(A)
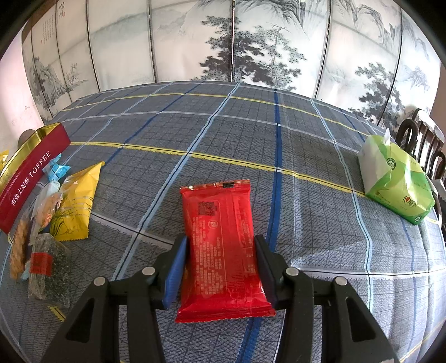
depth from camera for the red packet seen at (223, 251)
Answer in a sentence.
The red packet seen at (223, 251) sits 108 millimetres from the camera.
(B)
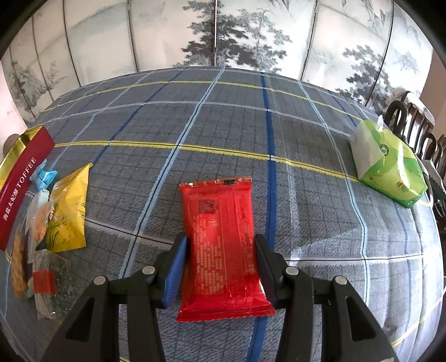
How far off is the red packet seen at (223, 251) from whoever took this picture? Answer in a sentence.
The z-distance from the camera to the red packet seen at (223, 251) is 107 millimetres.
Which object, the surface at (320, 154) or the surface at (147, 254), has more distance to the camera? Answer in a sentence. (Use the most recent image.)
Of the surface at (320, 154) and the surface at (147, 254), the one sitting further away is the surface at (320, 154).
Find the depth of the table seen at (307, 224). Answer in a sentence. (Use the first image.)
In camera coordinates, the table seen at (307, 224) has a depth of 136 millimetres.
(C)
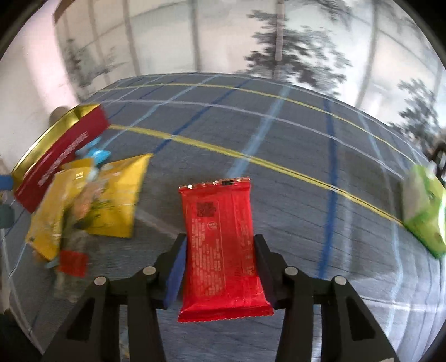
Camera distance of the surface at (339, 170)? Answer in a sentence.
The camera is separated from the surface at (339, 170) by 173 millimetres.
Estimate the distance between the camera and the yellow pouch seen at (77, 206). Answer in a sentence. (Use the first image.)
The depth of the yellow pouch seen at (77, 206) is 126 millimetres.
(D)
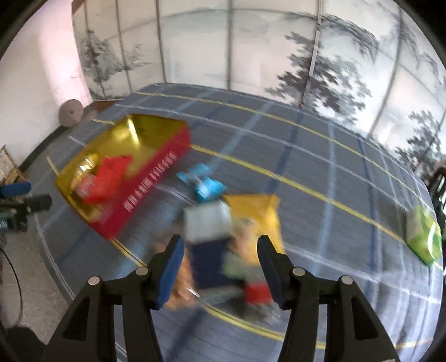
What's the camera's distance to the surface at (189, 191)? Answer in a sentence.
The distance from the camera to the surface at (189, 191) is 253 millimetres.
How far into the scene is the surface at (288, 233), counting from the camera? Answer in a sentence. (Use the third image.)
The picture puts the surface at (288, 233) at a depth of 130 millimetres.
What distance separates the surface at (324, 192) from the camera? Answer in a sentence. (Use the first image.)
The distance from the camera to the surface at (324, 192) is 160 millimetres.
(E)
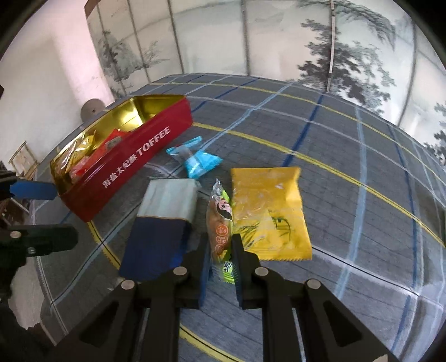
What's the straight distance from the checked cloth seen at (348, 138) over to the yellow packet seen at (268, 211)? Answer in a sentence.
The direct distance between the checked cloth seen at (348, 138) and the yellow packet seen at (268, 211) works out to 217 millimetres.
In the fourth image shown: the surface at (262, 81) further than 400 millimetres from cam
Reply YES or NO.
YES
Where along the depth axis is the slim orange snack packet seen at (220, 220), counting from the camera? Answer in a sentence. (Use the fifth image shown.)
The depth of the slim orange snack packet seen at (220, 220) is 120 millimetres.
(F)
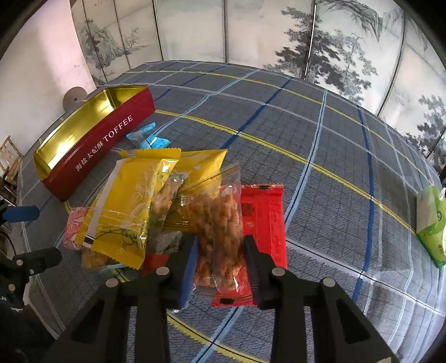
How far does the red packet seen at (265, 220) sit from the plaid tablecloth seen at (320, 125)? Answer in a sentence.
The distance separating the plaid tablecloth seen at (320, 125) and the red packet seen at (265, 220) is roughly 217 millimetres.
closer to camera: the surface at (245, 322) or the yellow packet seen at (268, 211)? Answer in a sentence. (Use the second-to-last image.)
Depth-wise, of the surface at (245, 322) and the yellow packet seen at (268, 211), the nearer is the surface at (245, 322).
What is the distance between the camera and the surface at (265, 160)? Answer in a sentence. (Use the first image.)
The camera sees the surface at (265, 160) at a depth of 191 millimetres.
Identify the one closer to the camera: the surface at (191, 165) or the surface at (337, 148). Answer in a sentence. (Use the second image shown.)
For the surface at (191, 165) versus the surface at (337, 148), closer to the camera is the surface at (191, 165).
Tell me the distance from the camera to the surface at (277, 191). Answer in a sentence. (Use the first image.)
The estimated depth of the surface at (277, 191) from the camera is 160 millimetres.
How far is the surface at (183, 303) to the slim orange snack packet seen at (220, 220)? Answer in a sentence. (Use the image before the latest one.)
The vector from the surface at (183, 303) to the slim orange snack packet seen at (220, 220) has a length of 65 millimetres.
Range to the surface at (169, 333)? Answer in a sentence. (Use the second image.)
Seen from the camera, the surface at (169, 333) lies at a depth of 85 millimetres.
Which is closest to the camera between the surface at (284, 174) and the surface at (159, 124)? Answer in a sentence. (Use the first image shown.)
Of the surface at (284, 174) and the surface at (159, 124), the lower depth value goes to the surface at (284, 174).
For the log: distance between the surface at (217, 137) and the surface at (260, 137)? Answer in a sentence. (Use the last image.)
The straight-line distance between the surface at (217, 137) and the surface at (260, 137) is 57 millimetres.
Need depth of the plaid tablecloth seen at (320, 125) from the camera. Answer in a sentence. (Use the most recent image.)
Relative to the camera, the plaid tablecloth seen at (320, 125) sits at a depth of 241 millimetres.
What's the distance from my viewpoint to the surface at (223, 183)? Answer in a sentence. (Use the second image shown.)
From where the picture was taken, the surface at (223, 183) is about 141 millimetres away.
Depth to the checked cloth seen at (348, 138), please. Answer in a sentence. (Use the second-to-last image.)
The camera sees the checked cloth seen at (348, 138) at a depth of 215 millimetres.
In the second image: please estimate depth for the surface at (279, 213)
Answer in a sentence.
The z-distance from the camera to the surface at (279, 213) is 139 millimetres.
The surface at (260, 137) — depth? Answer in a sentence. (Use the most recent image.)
Measured from the camera, the surface at (260, 137) is 219 millimetres away.
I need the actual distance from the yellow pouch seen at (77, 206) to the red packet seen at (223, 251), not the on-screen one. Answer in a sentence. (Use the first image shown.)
The distance of the yellow pouch seen at (77, 206) from the red packet seen at (223, 251) is about 147 millimetres.
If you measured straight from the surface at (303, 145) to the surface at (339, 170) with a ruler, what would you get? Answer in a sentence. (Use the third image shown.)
The Euclidean distance from the surface at (303, 145) to the surface at (339, 170) measures 59 millimetres.
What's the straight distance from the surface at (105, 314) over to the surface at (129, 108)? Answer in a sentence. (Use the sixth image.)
The vector from the surface at (105, 314) to the surface at (129, 108) has a length of 272 millimetres.
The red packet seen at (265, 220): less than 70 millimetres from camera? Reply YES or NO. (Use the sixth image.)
NO
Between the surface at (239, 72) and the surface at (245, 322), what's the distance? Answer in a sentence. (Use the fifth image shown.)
The 3D distance between the surface at (239, 72) and the surface at (245, 322) comes to 1162 millimetres.
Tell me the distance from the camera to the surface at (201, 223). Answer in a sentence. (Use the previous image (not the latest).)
The surface at (201, 223) appears at a camera distance of 151 millimetres.
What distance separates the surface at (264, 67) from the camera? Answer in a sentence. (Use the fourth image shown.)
From the lens, the surface at (264, 67) is about 759 millimetres away.
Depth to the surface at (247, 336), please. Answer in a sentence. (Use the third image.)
The picture puts the surface at (247, 336) at a depth of 83 millimetres.
